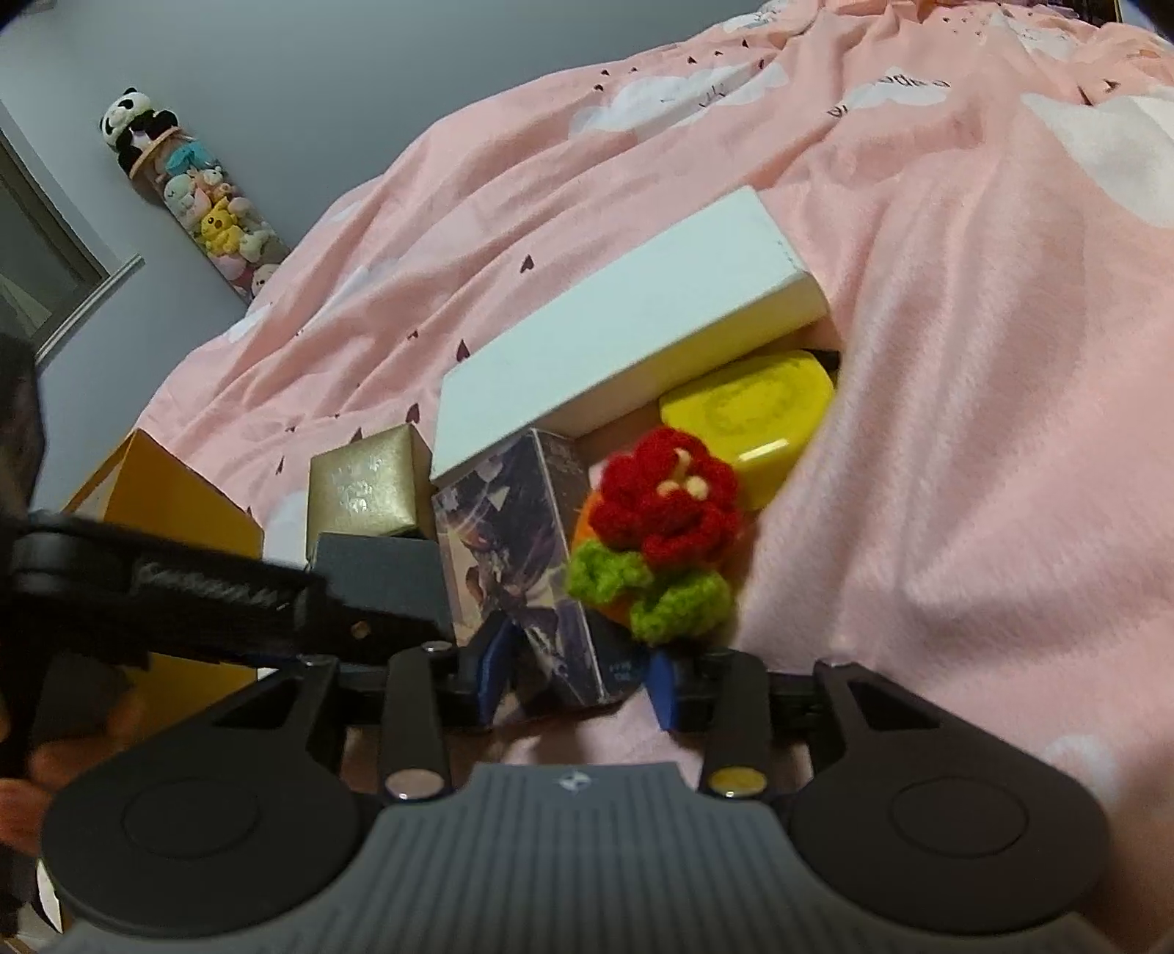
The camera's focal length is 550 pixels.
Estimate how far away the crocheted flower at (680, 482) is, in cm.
11.1
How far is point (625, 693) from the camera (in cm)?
11.9
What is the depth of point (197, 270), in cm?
158.4
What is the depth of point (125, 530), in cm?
9.2
